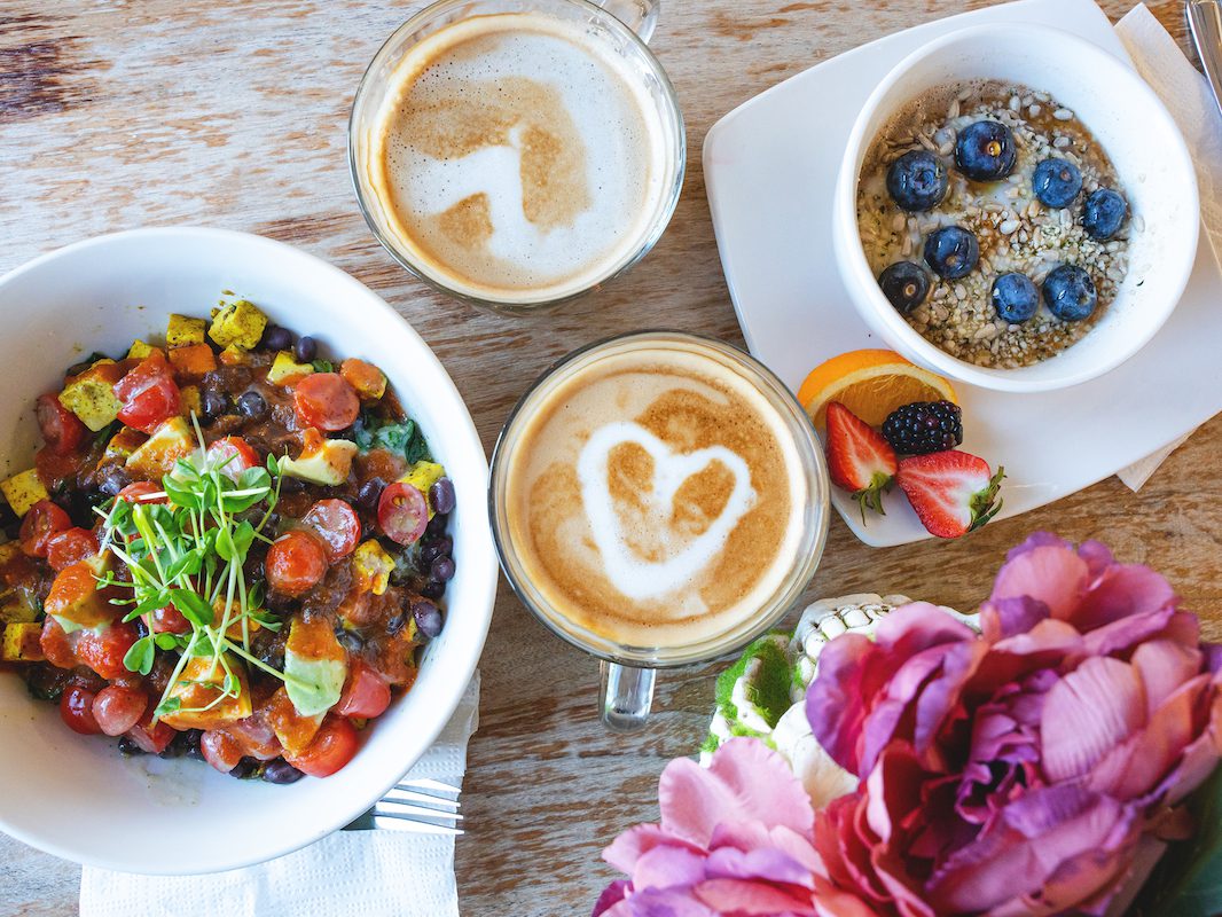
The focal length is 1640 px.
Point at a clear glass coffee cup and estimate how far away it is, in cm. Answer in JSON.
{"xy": [709, 645], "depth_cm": 50.8}
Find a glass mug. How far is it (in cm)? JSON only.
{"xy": [555, 460], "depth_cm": 51.7}
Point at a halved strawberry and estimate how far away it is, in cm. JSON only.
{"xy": [858, 457], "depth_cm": 52.1}
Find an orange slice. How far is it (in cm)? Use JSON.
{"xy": [869, 385], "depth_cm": 52.9}
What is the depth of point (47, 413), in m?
0.506
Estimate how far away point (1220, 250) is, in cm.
54.6
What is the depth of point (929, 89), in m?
0.536
